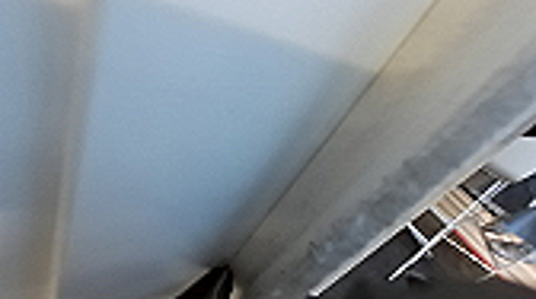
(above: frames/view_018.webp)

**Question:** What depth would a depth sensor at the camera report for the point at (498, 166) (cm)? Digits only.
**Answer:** 125

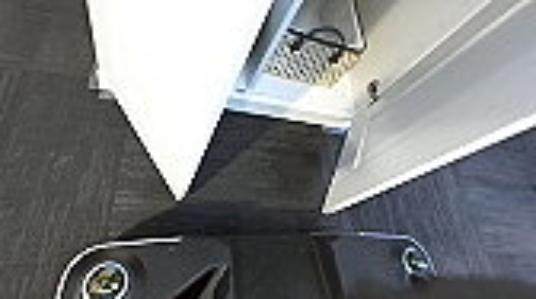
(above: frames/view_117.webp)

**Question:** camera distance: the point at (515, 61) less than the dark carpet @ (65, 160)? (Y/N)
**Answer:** Y.

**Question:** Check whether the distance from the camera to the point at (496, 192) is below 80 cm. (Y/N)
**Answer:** N.

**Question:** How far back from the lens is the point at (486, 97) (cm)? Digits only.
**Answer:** 48

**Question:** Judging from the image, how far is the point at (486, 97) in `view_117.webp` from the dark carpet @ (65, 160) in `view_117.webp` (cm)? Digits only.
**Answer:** 87

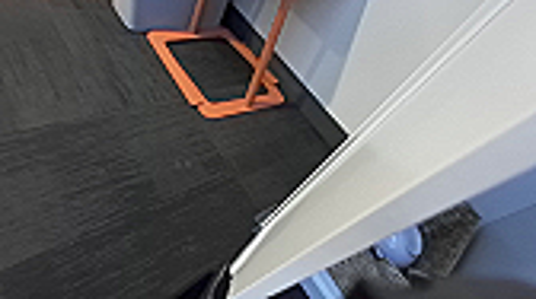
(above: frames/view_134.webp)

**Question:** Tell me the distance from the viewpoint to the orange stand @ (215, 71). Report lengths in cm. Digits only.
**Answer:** 117

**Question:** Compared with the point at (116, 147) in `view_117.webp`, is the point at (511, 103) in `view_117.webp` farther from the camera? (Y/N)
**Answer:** N.

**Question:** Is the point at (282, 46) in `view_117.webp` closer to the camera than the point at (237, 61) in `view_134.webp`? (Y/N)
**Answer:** Y.

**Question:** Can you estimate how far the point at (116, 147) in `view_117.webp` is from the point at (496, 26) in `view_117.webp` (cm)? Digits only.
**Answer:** 89

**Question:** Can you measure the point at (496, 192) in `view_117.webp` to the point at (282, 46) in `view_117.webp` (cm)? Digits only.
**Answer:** 113

